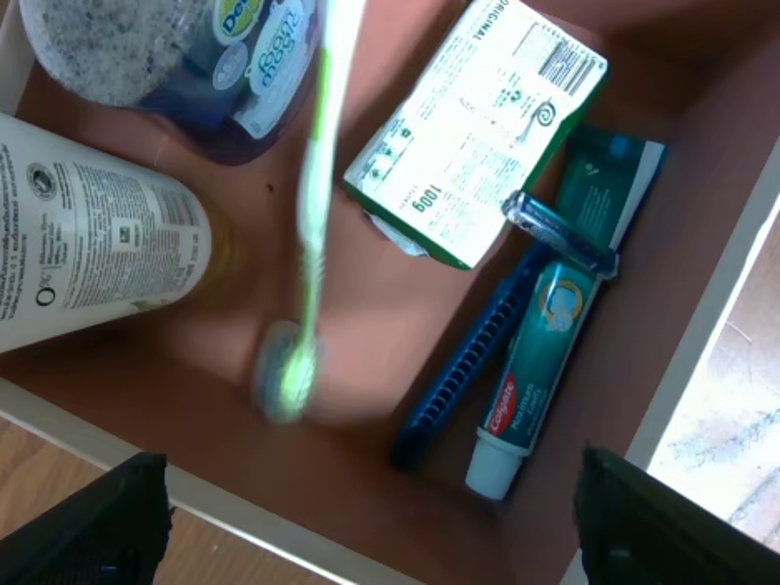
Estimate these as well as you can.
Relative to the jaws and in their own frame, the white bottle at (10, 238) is 7 cm left, 3 cm up and 3 cm forward.
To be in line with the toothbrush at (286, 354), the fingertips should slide 3 cm left.
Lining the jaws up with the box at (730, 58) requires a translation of 12 cm right and 6 cm up.
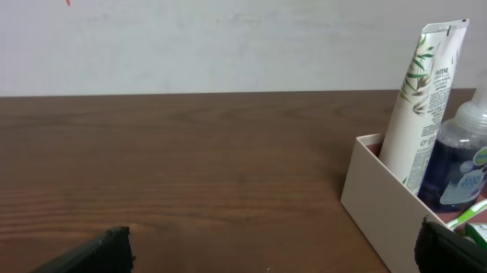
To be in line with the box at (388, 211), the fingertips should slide 11 cm right.
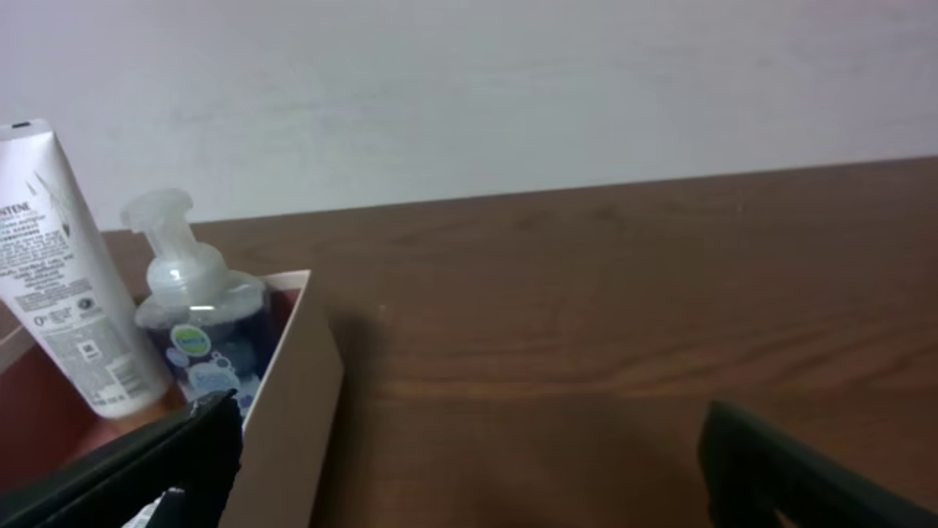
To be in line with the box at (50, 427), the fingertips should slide 28 cm left.
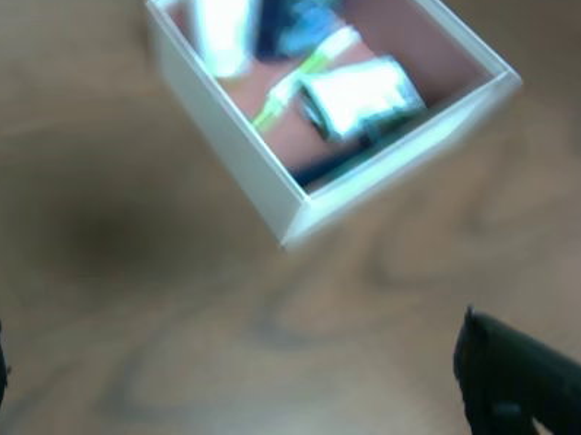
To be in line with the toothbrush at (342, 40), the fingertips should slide 11 cm right.
